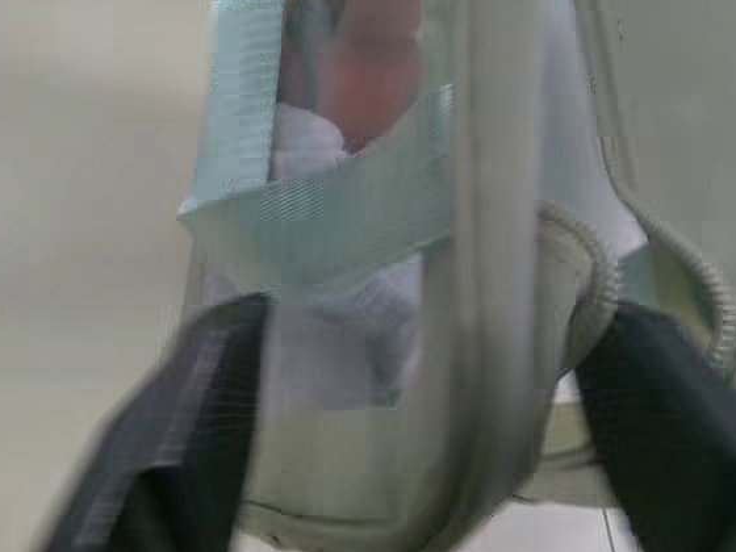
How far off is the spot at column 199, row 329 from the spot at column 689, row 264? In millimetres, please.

I get 91 millimeters.

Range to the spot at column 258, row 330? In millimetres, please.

The camera is 91 millimeters from the spot at column 258, row 330.

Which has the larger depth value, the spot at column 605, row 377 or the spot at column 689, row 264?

The spot at column 689, row 264 is deeper.

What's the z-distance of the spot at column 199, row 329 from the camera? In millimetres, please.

The camera is 79 millimeters from the spot at column 199, row 329.

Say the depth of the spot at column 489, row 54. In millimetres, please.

The depth is 75 millimeters.

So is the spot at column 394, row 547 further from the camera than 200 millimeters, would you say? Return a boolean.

false

